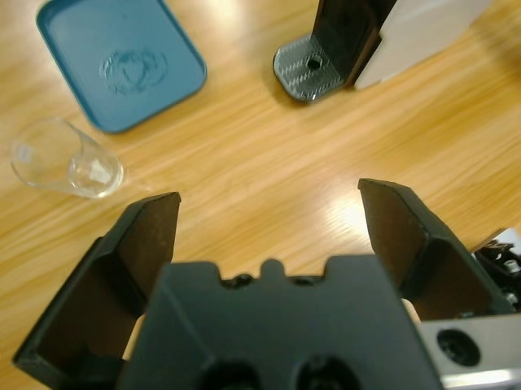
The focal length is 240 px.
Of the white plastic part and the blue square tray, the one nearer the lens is the white plastic part.
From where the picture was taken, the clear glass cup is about 12.2 inches away.
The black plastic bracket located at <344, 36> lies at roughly 10.8 inches from the camera.
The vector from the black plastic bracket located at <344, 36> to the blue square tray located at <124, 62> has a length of 11.4 inches.
